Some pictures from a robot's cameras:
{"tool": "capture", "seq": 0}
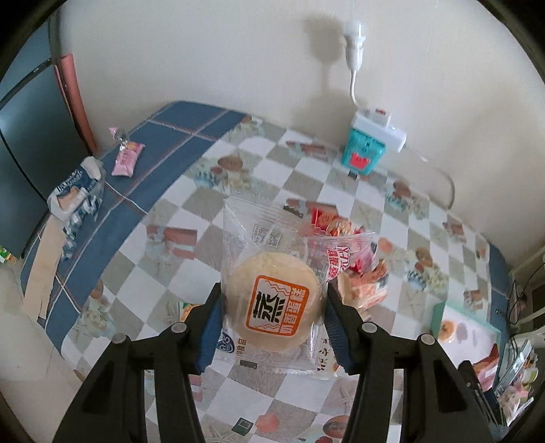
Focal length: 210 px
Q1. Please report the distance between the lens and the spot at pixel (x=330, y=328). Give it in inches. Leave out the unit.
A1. 3.7

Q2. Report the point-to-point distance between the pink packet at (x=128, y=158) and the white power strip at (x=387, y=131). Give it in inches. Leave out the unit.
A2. 20.7

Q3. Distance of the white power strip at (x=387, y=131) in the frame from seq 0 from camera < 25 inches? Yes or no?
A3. Yes.

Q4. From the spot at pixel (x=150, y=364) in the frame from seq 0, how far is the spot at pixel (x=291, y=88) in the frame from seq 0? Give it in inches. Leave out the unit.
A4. 20.6

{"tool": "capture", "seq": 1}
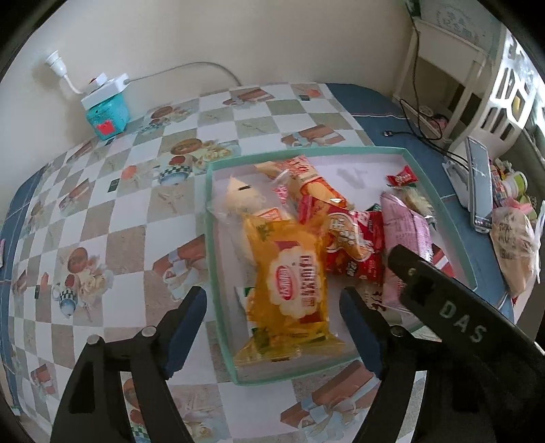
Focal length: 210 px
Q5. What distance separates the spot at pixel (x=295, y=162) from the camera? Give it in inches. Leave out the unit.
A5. 8.4

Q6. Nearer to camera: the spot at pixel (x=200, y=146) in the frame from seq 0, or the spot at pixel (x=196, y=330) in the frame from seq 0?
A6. spot at pixel (x=196, y=330) in the frame from seq 0

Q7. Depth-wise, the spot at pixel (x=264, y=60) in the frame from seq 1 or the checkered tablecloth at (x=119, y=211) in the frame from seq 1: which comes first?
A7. checkered tablecloth at (x=119, y=211) in the frame from seq 1

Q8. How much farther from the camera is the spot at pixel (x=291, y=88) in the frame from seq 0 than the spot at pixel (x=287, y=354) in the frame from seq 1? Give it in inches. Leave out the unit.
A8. 10.8

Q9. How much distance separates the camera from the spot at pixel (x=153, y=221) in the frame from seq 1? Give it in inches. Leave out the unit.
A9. 9.0

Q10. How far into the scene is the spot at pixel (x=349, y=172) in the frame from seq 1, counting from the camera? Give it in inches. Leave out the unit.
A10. 10.4

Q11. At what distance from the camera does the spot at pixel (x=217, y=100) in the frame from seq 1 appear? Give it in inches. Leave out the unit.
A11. 14.1

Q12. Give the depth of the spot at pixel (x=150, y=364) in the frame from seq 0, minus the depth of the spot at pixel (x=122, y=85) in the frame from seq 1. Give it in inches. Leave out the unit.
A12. -7.7

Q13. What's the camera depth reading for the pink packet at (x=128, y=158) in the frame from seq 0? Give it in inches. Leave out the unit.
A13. 13.4

